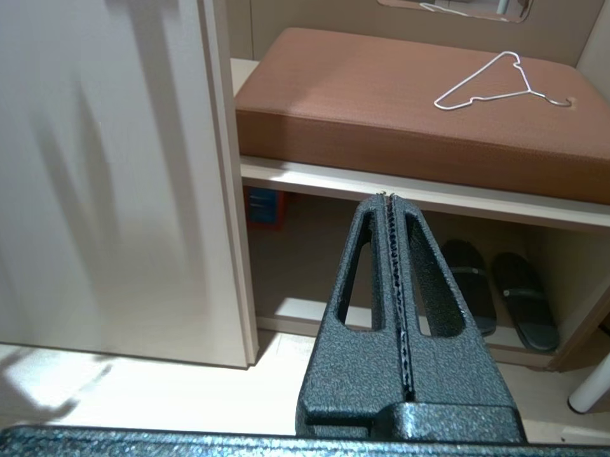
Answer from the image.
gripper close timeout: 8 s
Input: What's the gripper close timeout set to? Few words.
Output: 8 s
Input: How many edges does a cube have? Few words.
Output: 12 edges
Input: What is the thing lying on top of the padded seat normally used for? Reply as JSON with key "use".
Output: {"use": "hanging clothes"}
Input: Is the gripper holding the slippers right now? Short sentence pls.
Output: No, the gripper isn't holding the slippers.
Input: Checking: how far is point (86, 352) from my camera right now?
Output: 91.4 cm
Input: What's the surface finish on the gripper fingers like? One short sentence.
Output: The gripper fingers have a dark, speckled, grainy finish.
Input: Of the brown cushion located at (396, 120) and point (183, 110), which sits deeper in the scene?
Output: the brown cushion located at (396, 120)
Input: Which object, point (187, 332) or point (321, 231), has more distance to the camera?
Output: point (321, 231)
